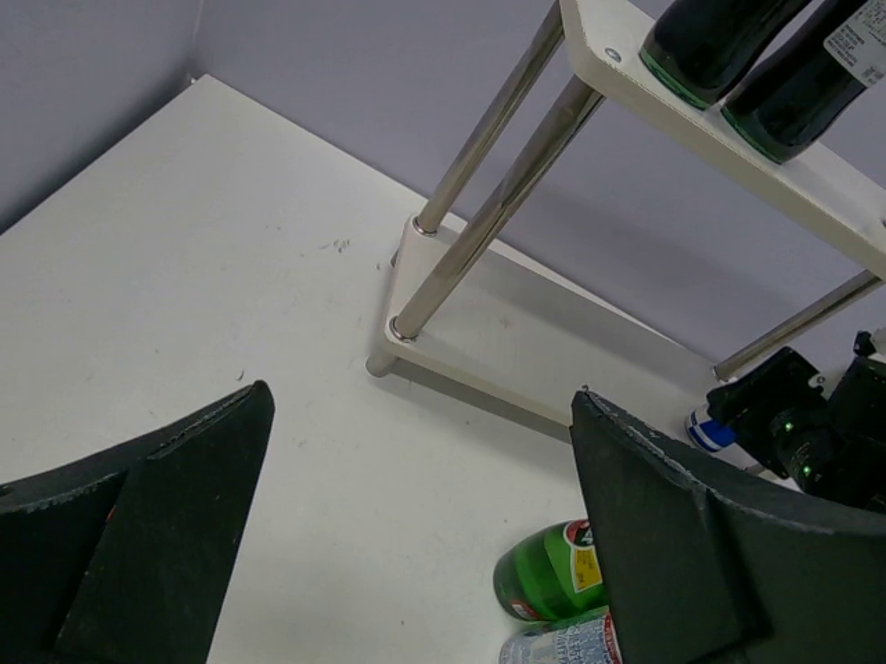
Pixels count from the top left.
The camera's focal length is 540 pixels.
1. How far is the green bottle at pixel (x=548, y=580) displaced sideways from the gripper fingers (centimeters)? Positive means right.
9.0
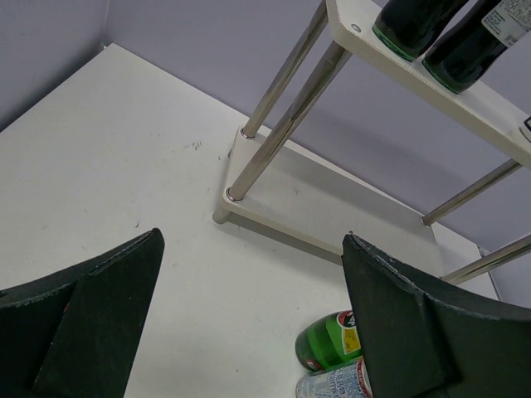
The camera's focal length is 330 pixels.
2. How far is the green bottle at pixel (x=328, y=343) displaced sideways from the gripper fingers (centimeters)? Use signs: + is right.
9.0
